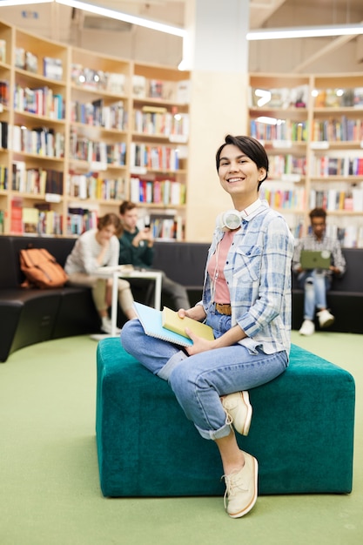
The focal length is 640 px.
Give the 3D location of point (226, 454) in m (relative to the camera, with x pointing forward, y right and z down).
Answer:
(2.02, 0.14, 0.57)

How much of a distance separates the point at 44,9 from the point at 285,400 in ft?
33.7

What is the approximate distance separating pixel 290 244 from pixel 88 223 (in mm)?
5315

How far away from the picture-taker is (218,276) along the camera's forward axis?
2277mm

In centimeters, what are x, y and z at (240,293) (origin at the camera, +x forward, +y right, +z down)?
(211, 20, 7)

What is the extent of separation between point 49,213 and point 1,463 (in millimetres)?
4761

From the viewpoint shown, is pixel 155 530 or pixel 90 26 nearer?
pixel 155 530

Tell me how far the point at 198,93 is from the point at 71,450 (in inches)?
224

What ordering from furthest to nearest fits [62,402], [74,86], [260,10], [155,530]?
[260,10] → [74,86] → [62,402] → [155,530]

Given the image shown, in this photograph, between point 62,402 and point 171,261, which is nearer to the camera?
point 62,402

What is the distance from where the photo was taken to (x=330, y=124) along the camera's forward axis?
7.77 metres

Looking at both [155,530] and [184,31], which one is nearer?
[155,530]

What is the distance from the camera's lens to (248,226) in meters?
2.20

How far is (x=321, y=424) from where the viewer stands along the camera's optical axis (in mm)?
2170

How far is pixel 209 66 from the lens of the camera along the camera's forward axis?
7586 millimetres

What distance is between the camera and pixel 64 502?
2051 mm

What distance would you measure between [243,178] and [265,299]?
1.49 feet

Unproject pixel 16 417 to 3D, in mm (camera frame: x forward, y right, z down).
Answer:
(3025, -778, 686)

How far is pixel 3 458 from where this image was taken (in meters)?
2.44

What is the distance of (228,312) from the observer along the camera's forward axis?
2232 millimetres

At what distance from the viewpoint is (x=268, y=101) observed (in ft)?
25.5

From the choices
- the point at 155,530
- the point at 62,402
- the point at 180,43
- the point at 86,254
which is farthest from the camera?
the point at 180,43

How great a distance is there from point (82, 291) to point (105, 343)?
10.3 feet
